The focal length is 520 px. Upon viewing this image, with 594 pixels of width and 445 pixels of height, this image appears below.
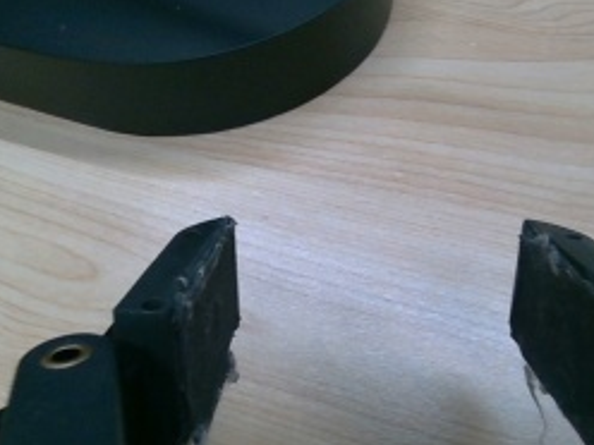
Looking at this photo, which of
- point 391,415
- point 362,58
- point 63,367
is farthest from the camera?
point 362,58

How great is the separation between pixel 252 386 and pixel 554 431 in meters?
0.070

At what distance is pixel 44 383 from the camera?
0.062 meters

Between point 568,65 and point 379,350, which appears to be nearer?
point 379,350

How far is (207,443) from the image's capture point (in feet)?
0.388

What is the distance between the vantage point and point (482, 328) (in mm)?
126

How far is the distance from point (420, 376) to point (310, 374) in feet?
0.086

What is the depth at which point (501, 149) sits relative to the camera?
157 mm

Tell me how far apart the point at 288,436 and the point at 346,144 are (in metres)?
0.089

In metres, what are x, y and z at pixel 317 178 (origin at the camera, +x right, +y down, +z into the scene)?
(0.006, -0.013, 0.158)

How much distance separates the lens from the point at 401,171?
156 millimetres

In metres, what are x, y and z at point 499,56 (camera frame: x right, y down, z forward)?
(0.071, -0.059, 0.180)

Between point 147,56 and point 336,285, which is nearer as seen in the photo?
point 336,285

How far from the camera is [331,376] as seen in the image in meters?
0.123

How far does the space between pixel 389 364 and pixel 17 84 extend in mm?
147

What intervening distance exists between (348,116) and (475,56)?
0.173ft

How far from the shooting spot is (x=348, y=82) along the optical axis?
180 millimetres

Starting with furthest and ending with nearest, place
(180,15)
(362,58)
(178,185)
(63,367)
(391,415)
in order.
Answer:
(180,15) > (362,58) > (178,185) > (391,415) > (63,367)

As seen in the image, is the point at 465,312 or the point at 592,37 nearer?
the point at 465,312

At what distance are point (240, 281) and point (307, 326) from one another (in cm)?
2.3

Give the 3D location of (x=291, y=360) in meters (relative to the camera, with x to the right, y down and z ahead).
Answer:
(-0.001, 0.034, 0.127)

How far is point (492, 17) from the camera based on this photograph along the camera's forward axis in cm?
19.2

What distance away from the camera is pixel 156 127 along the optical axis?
0.171 meters
